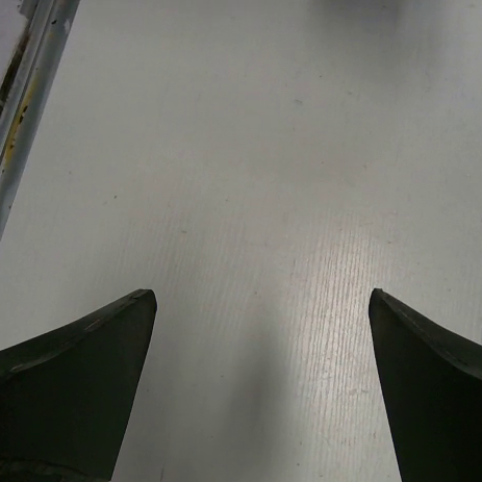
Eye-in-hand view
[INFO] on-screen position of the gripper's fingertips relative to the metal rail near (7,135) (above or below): below
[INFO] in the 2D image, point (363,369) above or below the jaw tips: below
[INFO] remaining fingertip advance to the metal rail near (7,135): 196 millimetres
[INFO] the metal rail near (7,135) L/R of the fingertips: left
